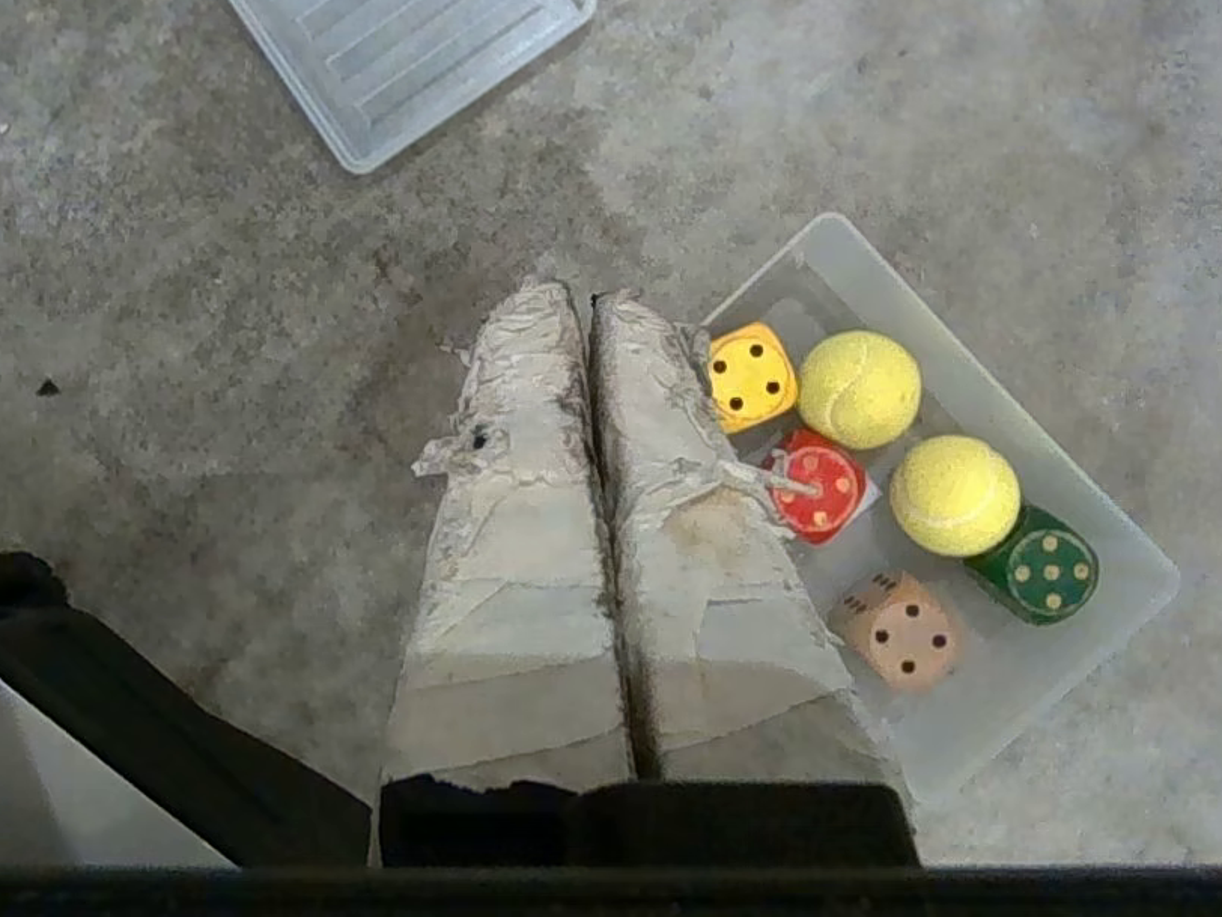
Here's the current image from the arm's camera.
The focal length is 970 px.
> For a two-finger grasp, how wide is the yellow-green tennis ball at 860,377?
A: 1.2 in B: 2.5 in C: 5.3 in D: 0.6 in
B: 2.5 in
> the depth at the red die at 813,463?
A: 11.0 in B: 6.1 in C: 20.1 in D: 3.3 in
C: 20.1 in
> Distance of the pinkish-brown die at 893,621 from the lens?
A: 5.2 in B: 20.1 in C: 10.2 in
B: 20.1 in
